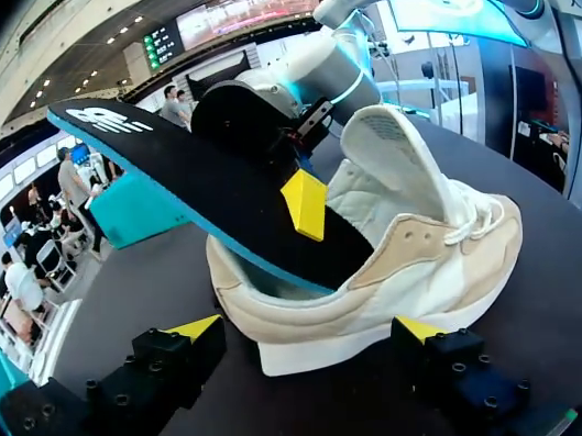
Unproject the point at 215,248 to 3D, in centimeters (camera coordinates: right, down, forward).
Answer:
(-4.4, 1.7, 13.0)

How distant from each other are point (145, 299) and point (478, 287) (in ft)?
1.313

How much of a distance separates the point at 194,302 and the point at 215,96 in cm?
23.1

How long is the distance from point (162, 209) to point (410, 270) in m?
0.456

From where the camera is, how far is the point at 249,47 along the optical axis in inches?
223.27

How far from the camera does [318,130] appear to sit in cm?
18.8

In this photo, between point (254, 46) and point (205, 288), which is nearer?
point (205, 288)

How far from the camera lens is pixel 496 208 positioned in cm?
12.6

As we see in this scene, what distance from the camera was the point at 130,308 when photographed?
0.281 metres

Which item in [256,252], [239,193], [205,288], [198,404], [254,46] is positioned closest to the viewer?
[256,252]

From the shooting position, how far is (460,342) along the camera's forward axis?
0.188 feet

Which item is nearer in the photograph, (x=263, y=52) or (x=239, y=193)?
(x=239, y=193)

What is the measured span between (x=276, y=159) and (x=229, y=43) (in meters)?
7.802

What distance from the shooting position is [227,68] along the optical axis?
5.963 metres

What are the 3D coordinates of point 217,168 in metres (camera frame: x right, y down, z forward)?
(-0.043, -0.029, 0.129)

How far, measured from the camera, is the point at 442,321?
0.415 ft

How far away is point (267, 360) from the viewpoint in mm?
148

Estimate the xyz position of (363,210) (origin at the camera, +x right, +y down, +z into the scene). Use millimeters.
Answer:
(56, -6, 173)

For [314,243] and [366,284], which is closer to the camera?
[366,284]

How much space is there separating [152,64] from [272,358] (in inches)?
332.41

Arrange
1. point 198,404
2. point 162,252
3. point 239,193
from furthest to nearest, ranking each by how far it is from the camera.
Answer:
point 162,252 → point 198,404 → point 239,193

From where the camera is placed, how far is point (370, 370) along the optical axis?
142 mm

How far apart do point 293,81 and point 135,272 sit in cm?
41.5
